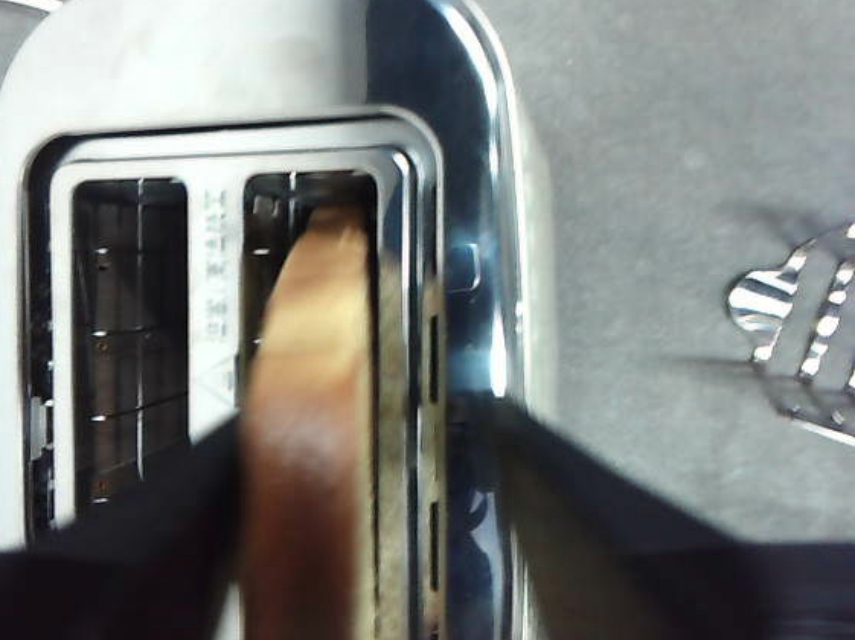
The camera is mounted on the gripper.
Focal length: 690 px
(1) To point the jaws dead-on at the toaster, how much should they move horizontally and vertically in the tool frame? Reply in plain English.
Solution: I'd say 4.1 cm to the left and 5.2 cm up.
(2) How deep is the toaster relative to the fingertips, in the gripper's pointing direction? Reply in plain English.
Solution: 7.8 cm.
